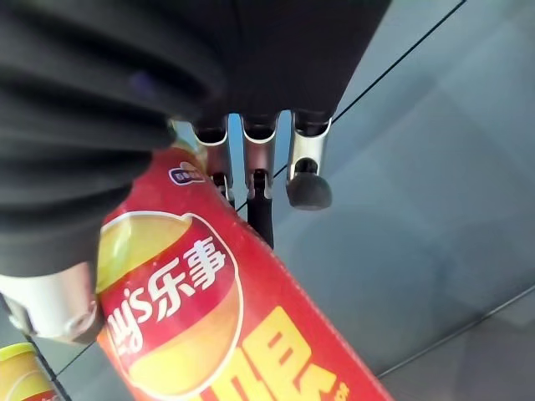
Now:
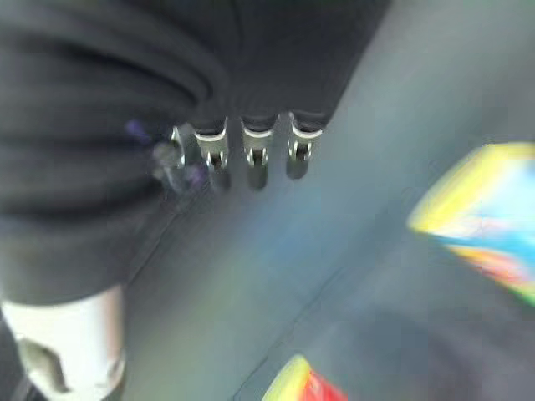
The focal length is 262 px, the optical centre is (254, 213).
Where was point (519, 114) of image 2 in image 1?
out of view
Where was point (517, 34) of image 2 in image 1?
out of view
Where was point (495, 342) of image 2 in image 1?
out of view
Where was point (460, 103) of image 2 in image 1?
out of view
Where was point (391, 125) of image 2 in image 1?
out of view
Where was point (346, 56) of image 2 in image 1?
on the gripper
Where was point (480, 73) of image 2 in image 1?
out of view
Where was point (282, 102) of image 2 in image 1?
on the gripper
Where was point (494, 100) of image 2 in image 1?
out of view
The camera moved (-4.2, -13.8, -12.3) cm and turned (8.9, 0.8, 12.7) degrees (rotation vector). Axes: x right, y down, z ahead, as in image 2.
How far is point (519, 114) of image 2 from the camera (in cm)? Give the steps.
Same point in image 1: out of view, so can't triangulate
Depth ≈ 29.6 cm
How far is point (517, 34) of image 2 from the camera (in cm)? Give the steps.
Same point in image 1: out of view, so can't triangulate
Depth ≈ 29.4 cm
